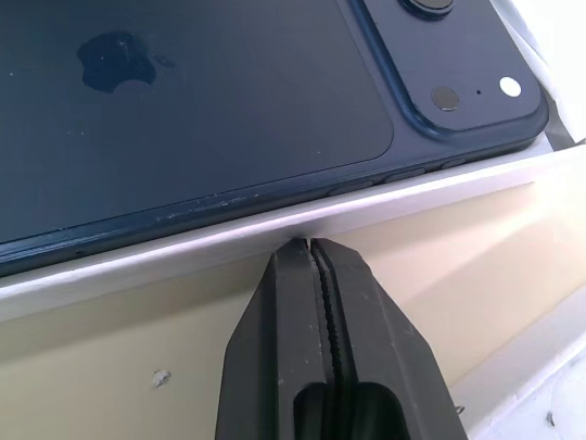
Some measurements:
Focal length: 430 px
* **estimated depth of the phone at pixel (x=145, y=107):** 8.5 cm.
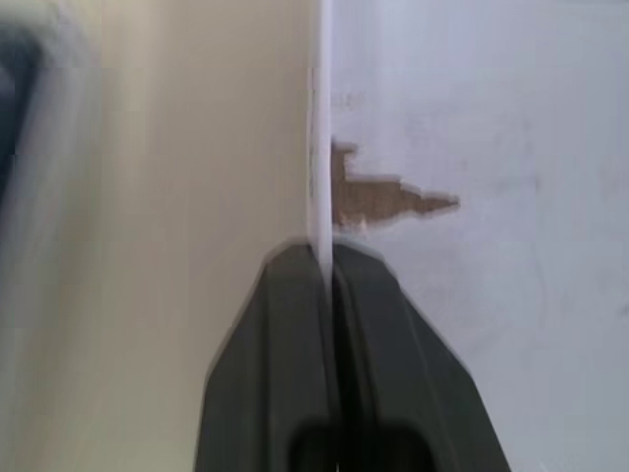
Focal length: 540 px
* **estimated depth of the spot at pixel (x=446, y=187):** 12.7 cm.
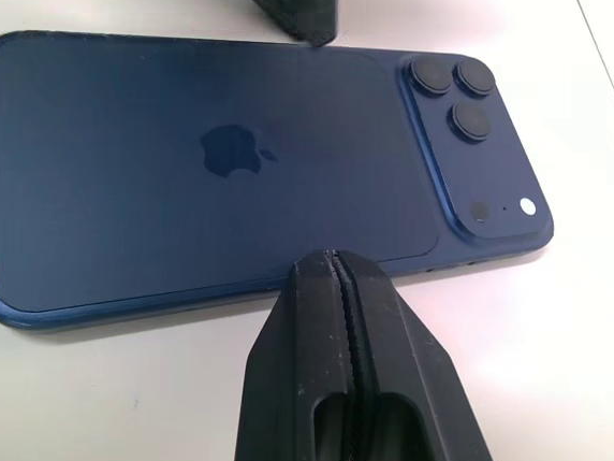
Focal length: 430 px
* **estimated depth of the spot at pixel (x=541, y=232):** 14.1 cm.
